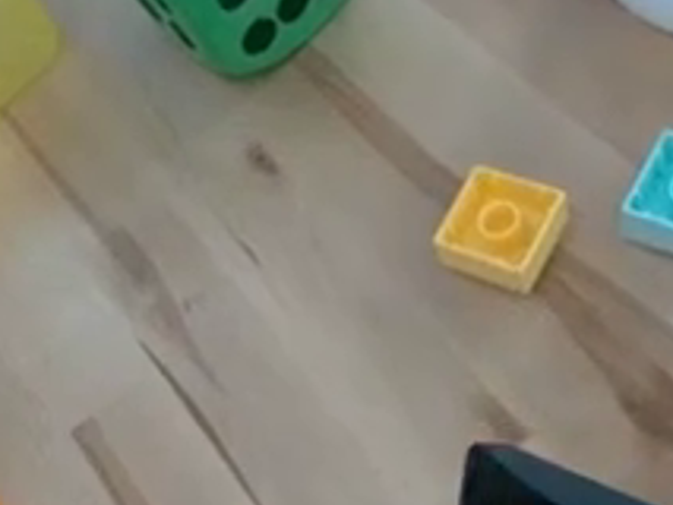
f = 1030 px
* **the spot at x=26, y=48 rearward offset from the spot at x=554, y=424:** 11.2 centimeters
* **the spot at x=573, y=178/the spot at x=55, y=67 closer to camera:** the spot at x=573, y=178
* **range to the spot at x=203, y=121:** 44.5 centimeters
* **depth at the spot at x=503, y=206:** 36.7 centimeters
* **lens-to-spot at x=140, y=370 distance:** 39.9 centimeters
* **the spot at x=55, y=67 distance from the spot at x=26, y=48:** 2.1 centimeters
